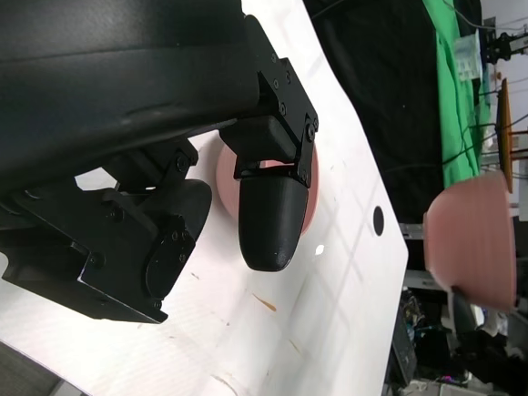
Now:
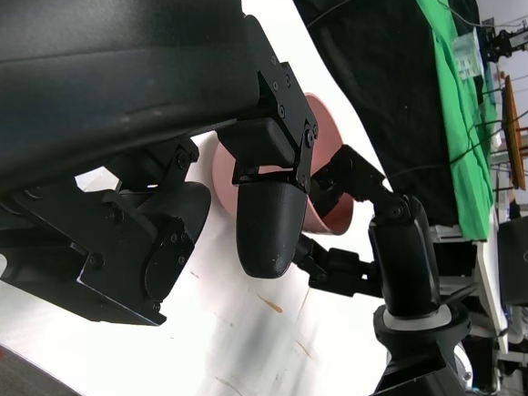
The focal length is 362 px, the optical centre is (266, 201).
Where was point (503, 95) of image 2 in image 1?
[499, 97]
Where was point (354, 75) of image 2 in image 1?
[355, 70]
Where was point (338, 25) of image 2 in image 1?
[342, 19]
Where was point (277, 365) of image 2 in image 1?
[268, 362]
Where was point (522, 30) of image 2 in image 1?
[522, 34]
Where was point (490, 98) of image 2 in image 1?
[485, 99]
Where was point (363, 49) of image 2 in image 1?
[366, 45]
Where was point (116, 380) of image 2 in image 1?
[117, 379]
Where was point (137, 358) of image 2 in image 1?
[137, 357]
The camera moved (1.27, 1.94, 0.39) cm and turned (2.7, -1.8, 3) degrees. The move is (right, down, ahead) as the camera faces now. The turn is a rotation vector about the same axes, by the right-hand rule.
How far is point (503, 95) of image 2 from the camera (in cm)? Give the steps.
In image 1: (499, 97)
Lens distortion: small
Corrected for the turn = (499, 97) rotated by (-2.7, 1.8, -3) degrees = (507, 101)
Disparity in y = 101 − 95 = 6 px, too small to triangulate
Estimated depth ≈ 113.2 cm
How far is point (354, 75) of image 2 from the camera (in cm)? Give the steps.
In image 1: (355, 70)
Lens distortion: small
Corrected for the turn = (355, 70) rotated by (-2.7, 1.8, -3) degrees = (359, 83)
Disparity in y = 83 − 75 = 8 px, too small to triangulate
Estimated depth ≈ 90.4 cm
